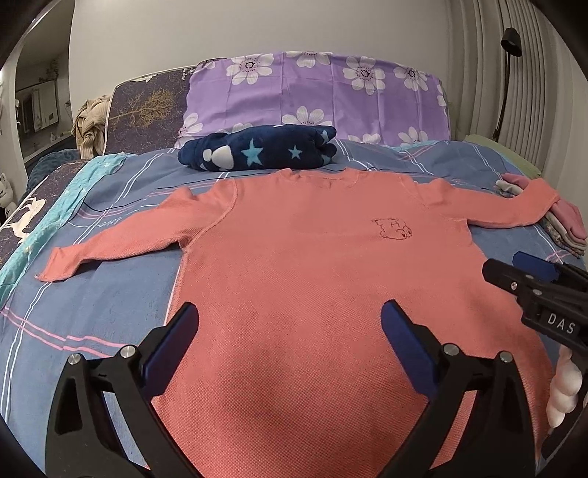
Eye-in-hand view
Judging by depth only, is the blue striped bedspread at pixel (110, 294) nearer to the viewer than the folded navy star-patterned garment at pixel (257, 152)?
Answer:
Yes.
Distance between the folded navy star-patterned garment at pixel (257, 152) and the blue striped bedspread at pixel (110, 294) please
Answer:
Around 37.3 centimeters.
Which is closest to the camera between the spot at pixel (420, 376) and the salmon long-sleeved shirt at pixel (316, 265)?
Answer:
The spot at pixel (420, 376).
